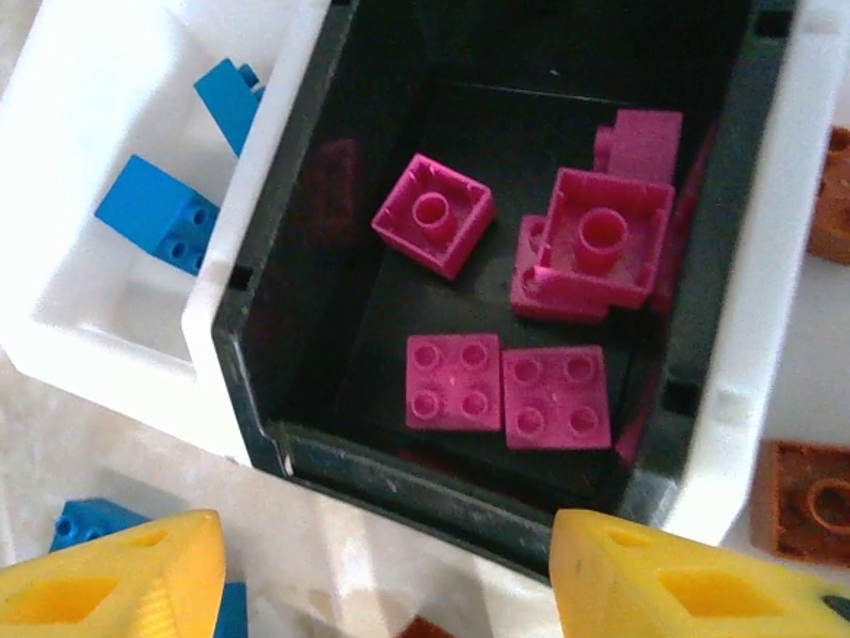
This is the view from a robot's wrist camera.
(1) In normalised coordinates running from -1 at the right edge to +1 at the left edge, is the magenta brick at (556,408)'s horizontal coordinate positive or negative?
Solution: negative
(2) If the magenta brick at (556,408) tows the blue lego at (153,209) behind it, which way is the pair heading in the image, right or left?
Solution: right
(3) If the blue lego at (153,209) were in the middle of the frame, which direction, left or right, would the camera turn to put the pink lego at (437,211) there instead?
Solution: right
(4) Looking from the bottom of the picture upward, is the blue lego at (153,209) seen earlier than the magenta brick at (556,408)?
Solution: no
